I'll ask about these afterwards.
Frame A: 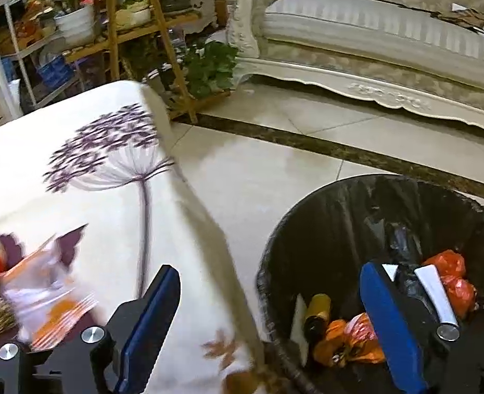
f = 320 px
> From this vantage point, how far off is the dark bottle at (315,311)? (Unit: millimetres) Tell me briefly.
Its depth is about 311mm.
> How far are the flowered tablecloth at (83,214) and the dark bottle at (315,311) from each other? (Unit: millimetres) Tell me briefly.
That's roughly 240mm.
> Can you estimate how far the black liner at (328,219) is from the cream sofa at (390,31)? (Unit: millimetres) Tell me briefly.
Best guess: 1151mm.
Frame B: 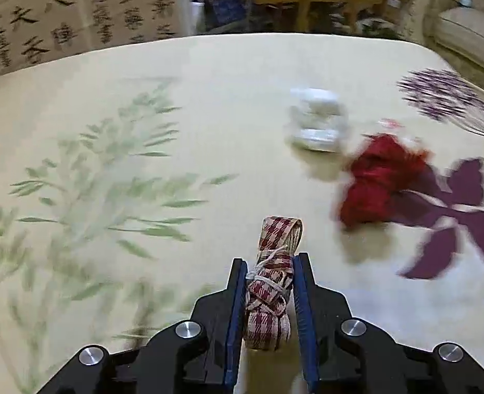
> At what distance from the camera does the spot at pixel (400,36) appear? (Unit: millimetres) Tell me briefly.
About 1291mm from the camera.
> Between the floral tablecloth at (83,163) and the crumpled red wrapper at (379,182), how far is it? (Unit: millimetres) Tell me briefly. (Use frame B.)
201mm
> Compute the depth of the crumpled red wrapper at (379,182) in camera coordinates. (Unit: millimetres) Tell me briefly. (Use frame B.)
Somewhere near 159mm.
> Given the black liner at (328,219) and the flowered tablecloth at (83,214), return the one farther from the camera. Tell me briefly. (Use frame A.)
The black liner, I'd say.
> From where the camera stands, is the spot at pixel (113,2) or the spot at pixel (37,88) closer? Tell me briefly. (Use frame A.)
It's the spot at pixel (113,2).
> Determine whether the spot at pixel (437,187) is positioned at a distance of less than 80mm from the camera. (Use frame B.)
no
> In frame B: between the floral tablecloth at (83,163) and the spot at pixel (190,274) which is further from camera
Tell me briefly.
The floral tablecloth at (83,163), it's more distant.
